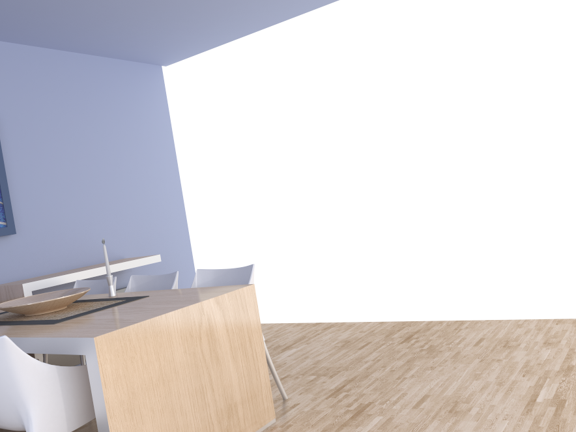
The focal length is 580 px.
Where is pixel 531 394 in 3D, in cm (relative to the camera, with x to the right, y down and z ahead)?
(118, 86, 281)

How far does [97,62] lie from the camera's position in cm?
522

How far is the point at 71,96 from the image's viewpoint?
4.94 metres

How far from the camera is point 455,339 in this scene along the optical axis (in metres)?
3.97

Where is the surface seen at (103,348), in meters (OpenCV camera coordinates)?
(-0.69, 0.50, 2.13)

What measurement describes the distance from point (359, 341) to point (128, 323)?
238cm

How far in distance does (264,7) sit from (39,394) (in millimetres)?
3595

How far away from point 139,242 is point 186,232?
645mm

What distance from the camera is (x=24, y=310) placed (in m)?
2.92

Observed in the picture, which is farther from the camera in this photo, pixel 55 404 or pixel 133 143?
pixel 133 143

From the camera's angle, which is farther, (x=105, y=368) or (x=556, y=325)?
(x=556, y=325)

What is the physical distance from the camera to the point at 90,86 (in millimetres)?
5127

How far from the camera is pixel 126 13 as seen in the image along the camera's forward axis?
14.2ft

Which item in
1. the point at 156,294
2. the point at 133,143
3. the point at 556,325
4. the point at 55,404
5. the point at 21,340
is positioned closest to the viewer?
the point at 55,404

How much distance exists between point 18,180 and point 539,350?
3.87 metres

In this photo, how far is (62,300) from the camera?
2948 mm

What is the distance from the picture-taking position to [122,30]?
4673 millimetres

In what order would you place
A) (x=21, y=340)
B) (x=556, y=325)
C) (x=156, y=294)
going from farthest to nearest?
(x=556, y=325) > (x=156, y=294) > (x=21, y=340)

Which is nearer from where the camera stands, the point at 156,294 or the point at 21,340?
the point at 21,340

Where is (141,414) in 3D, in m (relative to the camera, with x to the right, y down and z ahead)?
(-0.58, 0.78, 2.24)

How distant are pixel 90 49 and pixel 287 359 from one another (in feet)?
10.3

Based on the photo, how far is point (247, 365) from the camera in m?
2.82

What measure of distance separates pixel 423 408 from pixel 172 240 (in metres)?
3.49
